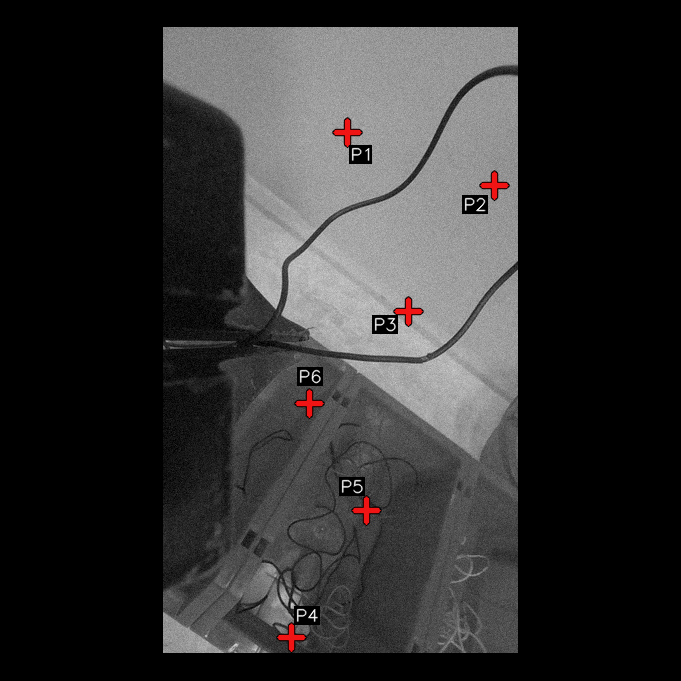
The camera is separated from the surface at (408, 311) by 55.4cm.
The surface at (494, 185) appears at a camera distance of 37.1cm.
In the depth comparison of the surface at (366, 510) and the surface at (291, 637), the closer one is the surface at (291, 637).
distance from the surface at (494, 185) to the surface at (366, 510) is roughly 41.0cm
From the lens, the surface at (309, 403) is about 38.9cm away.
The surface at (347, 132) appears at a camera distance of 40.9cm.
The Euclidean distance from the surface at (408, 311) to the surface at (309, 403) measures 26.1cm.
